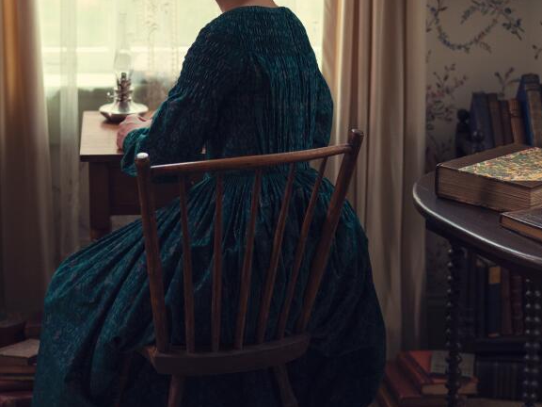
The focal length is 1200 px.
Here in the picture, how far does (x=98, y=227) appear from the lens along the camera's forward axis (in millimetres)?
2927

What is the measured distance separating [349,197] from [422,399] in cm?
62

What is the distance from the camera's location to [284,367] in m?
2.64

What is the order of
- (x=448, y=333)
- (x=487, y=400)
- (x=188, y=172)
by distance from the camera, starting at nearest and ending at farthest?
(x=188, y=172)
(x=448, y=333)
(x=487, y=400)

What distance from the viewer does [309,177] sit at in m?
2.63

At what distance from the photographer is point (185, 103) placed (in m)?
2.45

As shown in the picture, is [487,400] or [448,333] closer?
[448,333]

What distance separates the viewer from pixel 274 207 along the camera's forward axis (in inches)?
101

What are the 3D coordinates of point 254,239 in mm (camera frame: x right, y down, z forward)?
(-35, 76, 2504)

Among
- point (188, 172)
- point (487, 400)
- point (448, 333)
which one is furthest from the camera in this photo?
point (487, 400)

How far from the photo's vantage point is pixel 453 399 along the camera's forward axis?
2778mm

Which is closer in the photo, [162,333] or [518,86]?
[162,333]

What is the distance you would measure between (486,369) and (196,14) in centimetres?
128

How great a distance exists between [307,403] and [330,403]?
0.19 ft

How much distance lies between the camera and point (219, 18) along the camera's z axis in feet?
8.21

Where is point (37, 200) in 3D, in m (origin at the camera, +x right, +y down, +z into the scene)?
(-0.66, -0.01, 3.35)

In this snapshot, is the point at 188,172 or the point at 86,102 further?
the point at 86,102

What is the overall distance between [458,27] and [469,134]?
31cm

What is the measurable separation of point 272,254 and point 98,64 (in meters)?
1.20

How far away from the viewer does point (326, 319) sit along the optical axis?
105 inches

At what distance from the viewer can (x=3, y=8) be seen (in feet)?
10.5

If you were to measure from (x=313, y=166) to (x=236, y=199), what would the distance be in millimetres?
822

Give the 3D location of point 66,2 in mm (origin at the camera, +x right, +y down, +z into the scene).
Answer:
(-563, -553, 3263)
